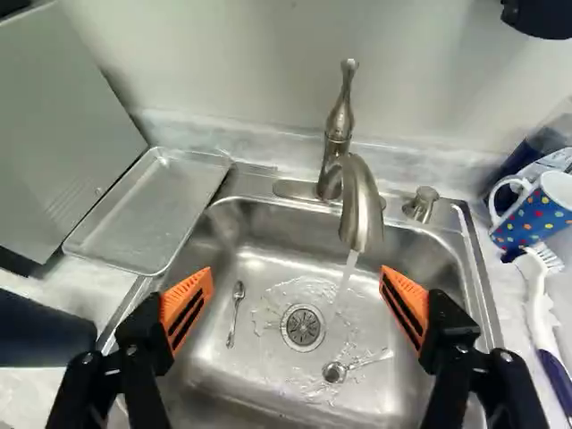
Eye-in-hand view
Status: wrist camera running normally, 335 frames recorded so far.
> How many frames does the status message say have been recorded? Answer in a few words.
335 frames
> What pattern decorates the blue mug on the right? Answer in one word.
Dots
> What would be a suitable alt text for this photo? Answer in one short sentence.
A gripper reaches over a metal sink with a running tap and two spoons in the basin.
> From the camera, how far is the metal tray located at (147,211)? I need it in cm. Round it.
47 centimetres
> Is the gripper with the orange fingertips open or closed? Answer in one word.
Open
